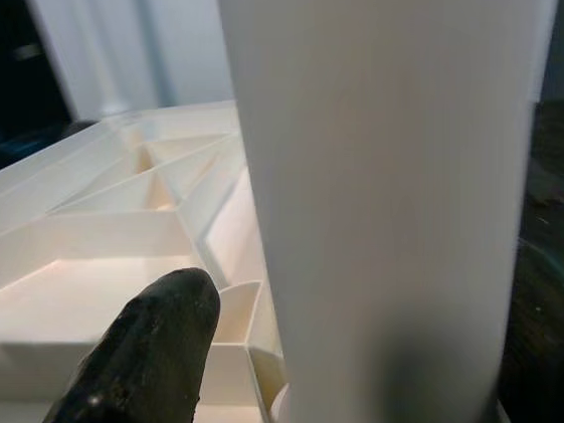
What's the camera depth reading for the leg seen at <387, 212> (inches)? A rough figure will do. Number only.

2

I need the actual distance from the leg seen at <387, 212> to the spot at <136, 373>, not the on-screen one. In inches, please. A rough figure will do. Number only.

2

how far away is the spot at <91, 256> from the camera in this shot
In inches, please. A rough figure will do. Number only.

11

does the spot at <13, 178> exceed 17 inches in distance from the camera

Nope

